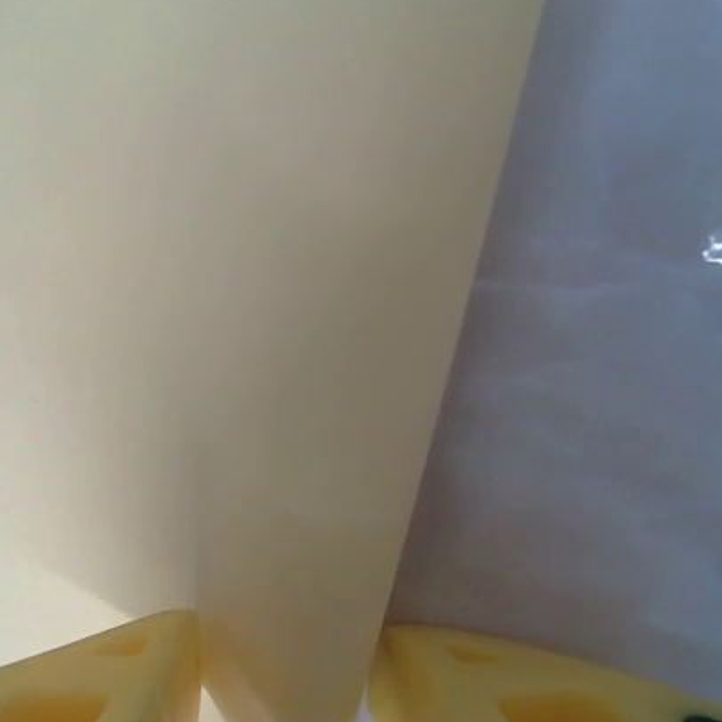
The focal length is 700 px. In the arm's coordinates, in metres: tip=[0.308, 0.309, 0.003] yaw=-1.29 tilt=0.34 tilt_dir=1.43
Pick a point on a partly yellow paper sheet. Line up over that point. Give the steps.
Partly yellow paper sheet: pixel (146, 203)
Where the gripper would land: (304, 643)
Error right in the picture ≈ -0.016 m
Error up in the picture ≈ 0.057 m
Picture right, in the arm's axes = (cos(yaw), sin(yaw)) = (cos(-1.29), sin(-1.29)) = (0.277, -0.961)
Picture up, in the arm's axes = (-sin(yaw), cos(yaw)) = (0.961, 0.277)
Move = error right × picture right + error up × picture up = -0.016 × (0.277, -0.961) + 0.057 × (0.961, 0.277) = (0.050, 0.031) m
Target = tip + move = (0.308, 0.309) + (0.050, 0.031) = (0.358, 0.340) m
Distance to move = √(0.050² + 0.031²) = 0.059 m
Lined up already (within 0.02 m)? 0.059 ≥ 0.02, so no
